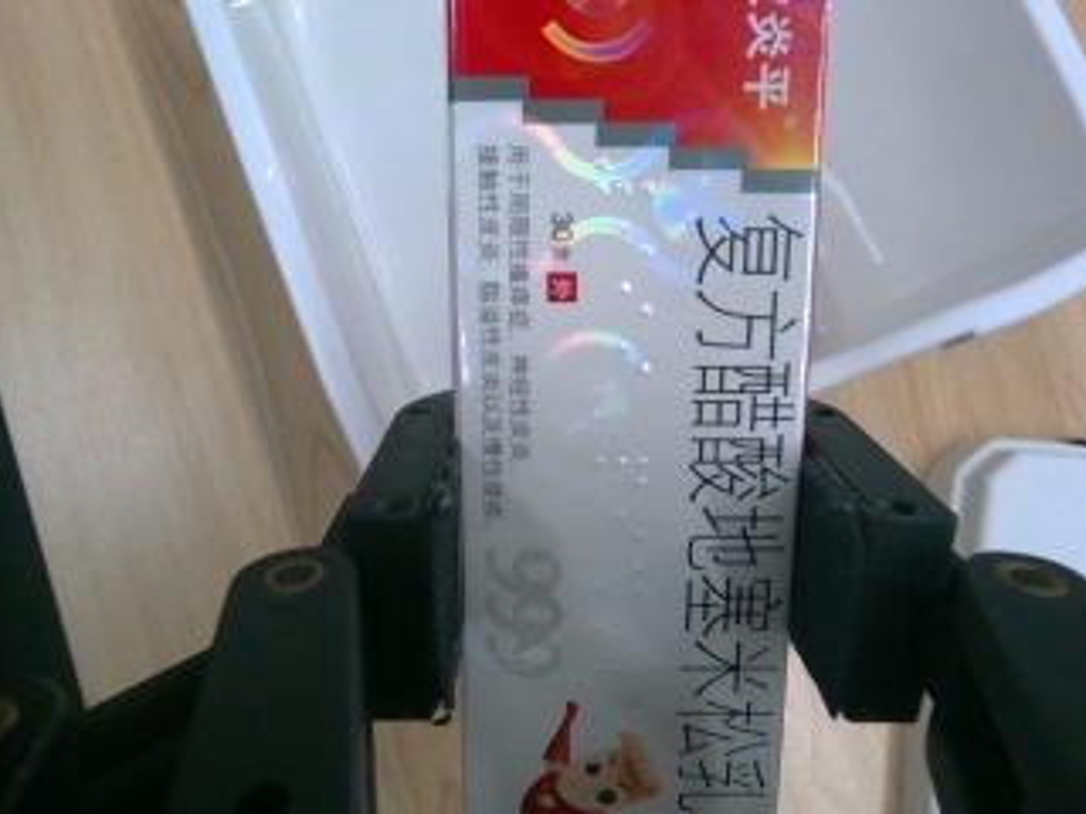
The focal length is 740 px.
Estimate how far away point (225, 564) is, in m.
0.256
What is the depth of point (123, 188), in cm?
27.4
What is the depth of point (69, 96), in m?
0.279
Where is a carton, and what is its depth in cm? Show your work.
Location: (632, 337)
Opposite edges: (459, 407), (806, 407)
Size in the image = 806 - 459 = 347 px
Physical size ≈ 3.8 cm
Depth = focal length * physical size / size in the image = 740 * 3.8 / 347 = 8.1 cm
